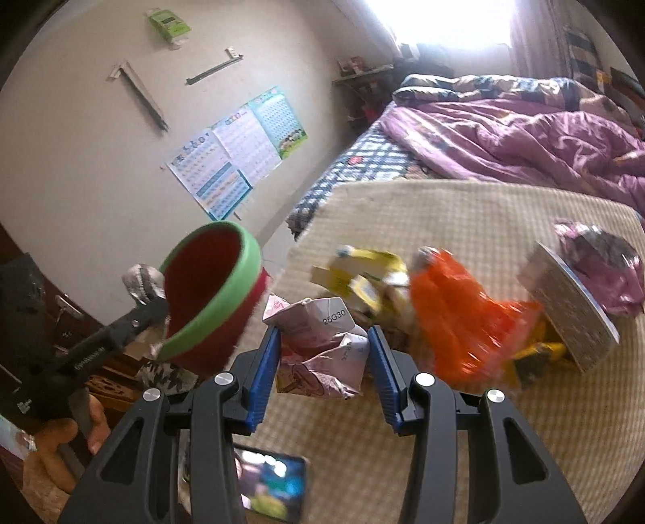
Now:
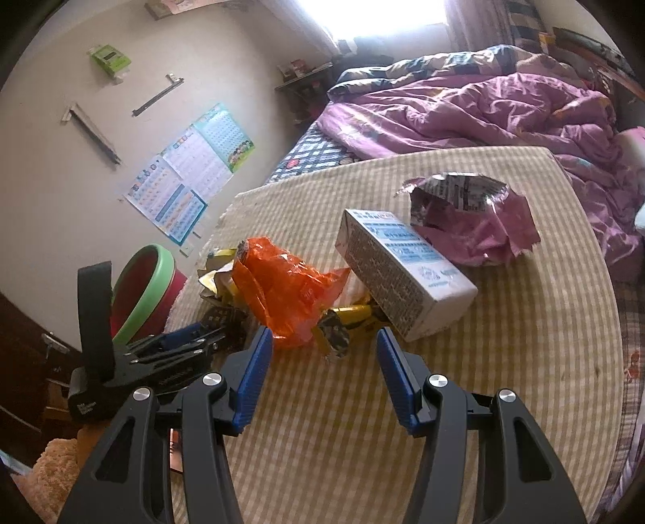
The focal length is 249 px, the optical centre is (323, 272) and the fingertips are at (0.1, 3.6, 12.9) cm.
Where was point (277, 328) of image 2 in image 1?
[462, 359]
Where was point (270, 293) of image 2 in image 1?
[455, 318]
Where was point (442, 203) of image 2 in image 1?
[593, 254]
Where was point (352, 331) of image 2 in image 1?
[550, 369]
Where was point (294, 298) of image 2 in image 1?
[478, 326]
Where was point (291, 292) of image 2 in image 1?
[476, 319]
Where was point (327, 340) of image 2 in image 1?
[517, 377]
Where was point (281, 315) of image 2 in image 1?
[466, 345]
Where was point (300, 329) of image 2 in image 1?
[488, 362]
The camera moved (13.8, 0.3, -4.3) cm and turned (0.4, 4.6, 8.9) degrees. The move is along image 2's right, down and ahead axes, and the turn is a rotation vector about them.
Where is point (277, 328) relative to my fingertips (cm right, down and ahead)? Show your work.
Match in image 1: (462, 359)
Lens distortion: too large to triangulate
Depth: about 20.2 cm
Right of the camera: about -3.8 cm
Down from the camera: about 4.7 cm
From the fingertips = (right, down, depth) - fingertips = (-3.8, 4.7, 20.2) - (0.1, 3.6, 12.9) = (-3.9, 1.1, 7.3) cm
Is that point where the fingertips would close? no
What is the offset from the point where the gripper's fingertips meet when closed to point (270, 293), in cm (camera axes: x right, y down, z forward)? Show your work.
Match in image 1: (455, 318)
Lens distortion: too large to triangulate
Depth: about 21.3 cm
Right of the camera = (x - centre x) * depth / focal length = (270 - 323) * 21.3 / 249 = -4.5 cm
Down from the camera = (y - centre y) * depth / focal length = (293 - 272) * 21.3 / 249 = 1.8 cm
From the fingertips = (right, down, depth) - fingertips = (-4.5, 1.8, 21.3) - (0.1, 3.6, 12.9) = (-4.6, -1.8, 8.4) cm
Is that point where the fingertips would close? no
